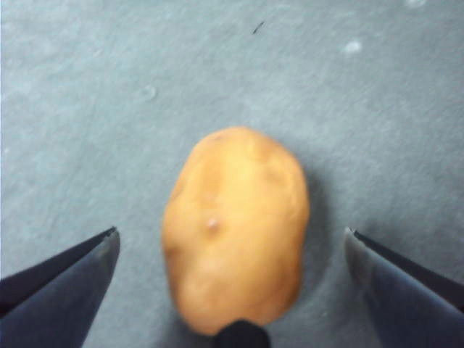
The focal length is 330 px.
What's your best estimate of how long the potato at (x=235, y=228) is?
0.088 metres.
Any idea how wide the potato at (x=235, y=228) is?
0.060 metres.
